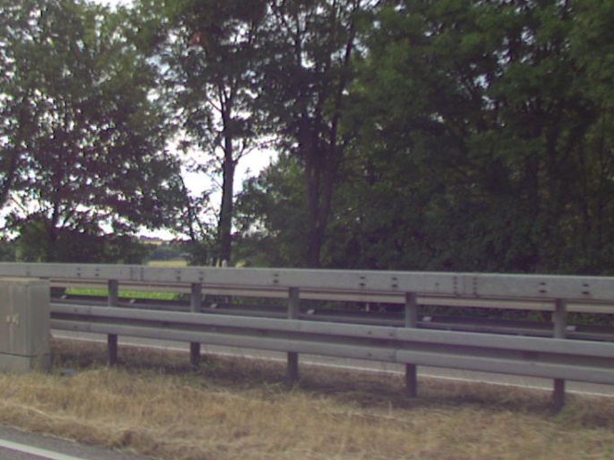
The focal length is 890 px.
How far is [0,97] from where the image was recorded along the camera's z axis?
2926cm

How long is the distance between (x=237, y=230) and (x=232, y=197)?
962mm

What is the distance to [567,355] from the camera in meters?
7.25

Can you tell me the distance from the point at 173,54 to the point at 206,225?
26.1 ft

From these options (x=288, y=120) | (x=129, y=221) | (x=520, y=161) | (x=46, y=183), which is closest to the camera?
(x=520, y=161)

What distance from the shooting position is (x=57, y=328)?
34.6 feet

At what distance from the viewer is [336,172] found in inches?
1006

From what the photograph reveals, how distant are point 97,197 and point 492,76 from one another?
17.8m

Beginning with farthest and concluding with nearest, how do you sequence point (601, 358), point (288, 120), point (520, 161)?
point (288, 120) → point (520, 161) → point (601, 358)

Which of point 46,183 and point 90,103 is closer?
point 90,103

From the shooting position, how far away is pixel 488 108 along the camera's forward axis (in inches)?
784

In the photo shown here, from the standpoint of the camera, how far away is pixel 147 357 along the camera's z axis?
11392 millimetres

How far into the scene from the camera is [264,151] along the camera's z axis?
2722 cm

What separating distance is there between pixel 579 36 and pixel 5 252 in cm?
2688

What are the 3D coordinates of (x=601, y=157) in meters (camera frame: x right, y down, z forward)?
(6.99, -1.71, 22.86)

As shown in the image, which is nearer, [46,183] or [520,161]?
[520,161]

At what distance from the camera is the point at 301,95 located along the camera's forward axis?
21.9 metres

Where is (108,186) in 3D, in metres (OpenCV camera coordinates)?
(-6.94, -1.48, 30.29)

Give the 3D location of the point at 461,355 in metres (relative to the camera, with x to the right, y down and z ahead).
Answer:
(1.26, 1.03, 7.73)

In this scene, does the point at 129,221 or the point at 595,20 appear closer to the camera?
the point at 595,20

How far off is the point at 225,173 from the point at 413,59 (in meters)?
8.86

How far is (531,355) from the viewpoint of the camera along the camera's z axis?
24.4ft

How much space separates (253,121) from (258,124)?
232 mm
